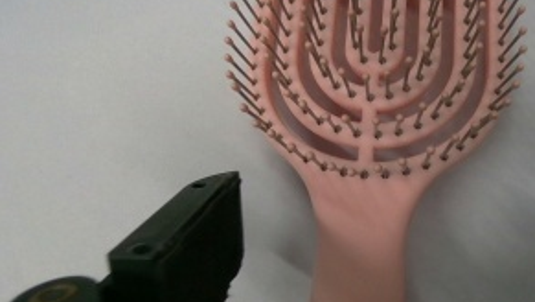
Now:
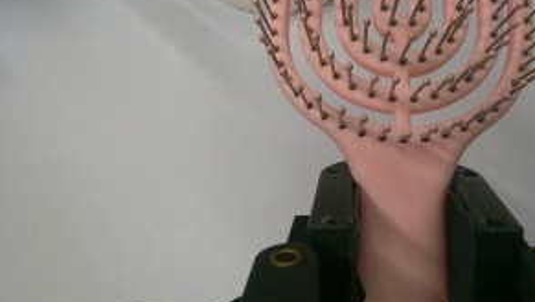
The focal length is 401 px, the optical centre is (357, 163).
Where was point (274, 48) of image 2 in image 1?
moved
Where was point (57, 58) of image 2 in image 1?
out of view
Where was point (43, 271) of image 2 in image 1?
out of view
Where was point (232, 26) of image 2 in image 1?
out of view
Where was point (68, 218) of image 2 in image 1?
out of view
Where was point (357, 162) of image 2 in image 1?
moved
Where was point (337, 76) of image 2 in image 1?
moved
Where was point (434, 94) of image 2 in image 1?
moved
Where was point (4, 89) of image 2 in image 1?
out of view
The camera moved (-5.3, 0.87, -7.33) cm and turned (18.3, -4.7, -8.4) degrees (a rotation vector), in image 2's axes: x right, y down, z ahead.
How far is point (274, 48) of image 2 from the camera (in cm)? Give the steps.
In image 1: it moved, so can't triangulate
Depth by eye ~ 8.7 cm
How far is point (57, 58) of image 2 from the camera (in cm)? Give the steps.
In image 1: out of view, so can't triangulate
Depth by eye ~ 26.4 cm
